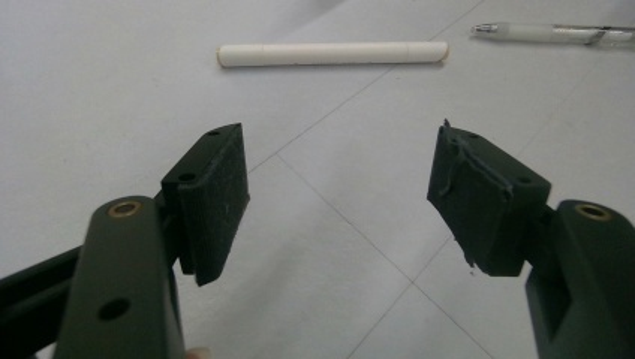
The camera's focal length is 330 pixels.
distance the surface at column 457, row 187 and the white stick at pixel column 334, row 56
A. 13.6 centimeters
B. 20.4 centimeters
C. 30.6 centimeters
A. 13.6 centimeters
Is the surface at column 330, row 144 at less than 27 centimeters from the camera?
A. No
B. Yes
B. Yes
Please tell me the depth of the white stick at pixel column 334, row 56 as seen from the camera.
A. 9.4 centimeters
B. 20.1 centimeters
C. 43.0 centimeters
B. 20.1 centimeters
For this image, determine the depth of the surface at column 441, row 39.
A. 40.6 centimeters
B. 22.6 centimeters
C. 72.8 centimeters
B. 22.6 centimeters
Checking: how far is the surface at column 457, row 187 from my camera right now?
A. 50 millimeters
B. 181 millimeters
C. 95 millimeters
C. 95 millimeters
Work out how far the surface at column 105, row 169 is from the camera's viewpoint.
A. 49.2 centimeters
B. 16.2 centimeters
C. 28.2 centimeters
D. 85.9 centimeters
B. 16.2 centimeters
